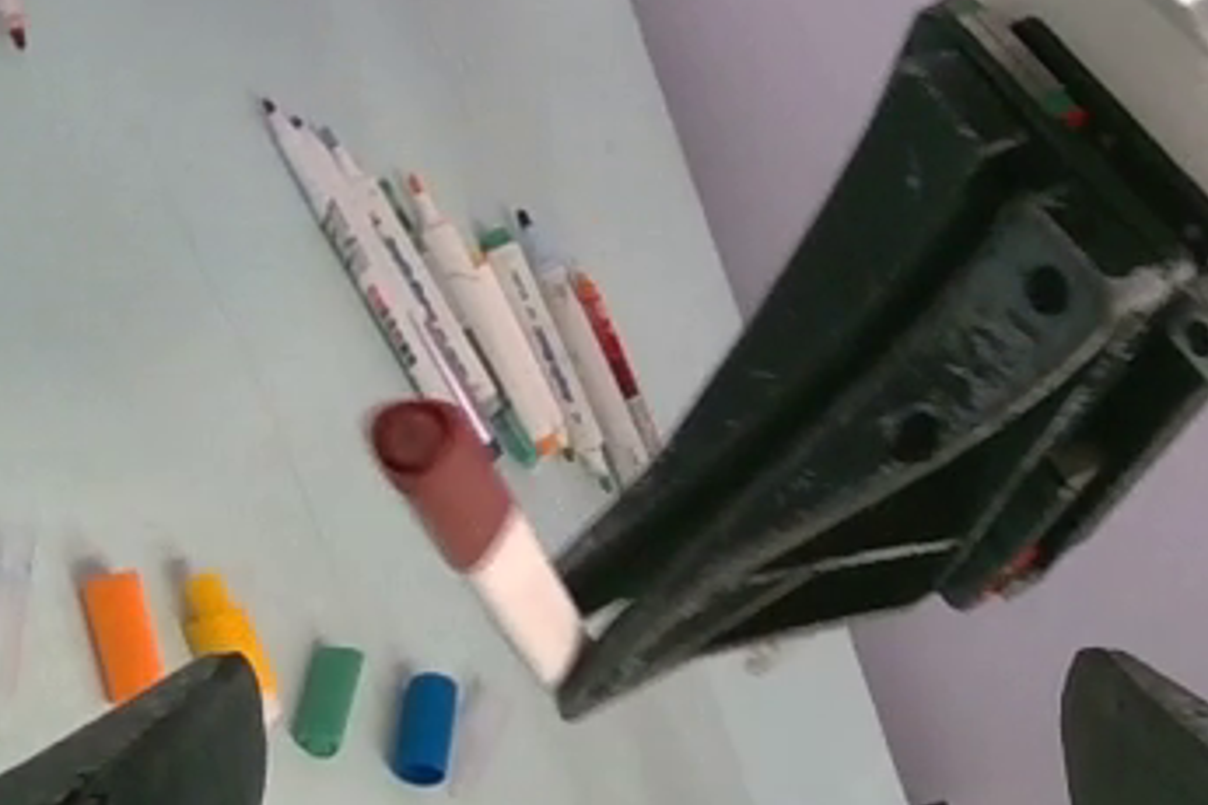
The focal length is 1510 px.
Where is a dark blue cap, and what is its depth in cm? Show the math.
Location: (432, 694)
Edge pixels: (417, 786), (433, 675)
Apparent size = sqrt((433 - 417)^2 + (786 - 675)^2) = 112 px
Physical size ≈ 3.3 cm
Distance from the camera = focal length * physical size / apparent size = 1510 * 3.3 / 112 = 44.5 cm
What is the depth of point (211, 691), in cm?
13.2
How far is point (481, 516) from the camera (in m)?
0.19
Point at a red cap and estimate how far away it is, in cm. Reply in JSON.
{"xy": [421, 435], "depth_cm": 17.5}
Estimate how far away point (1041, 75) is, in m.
0.23
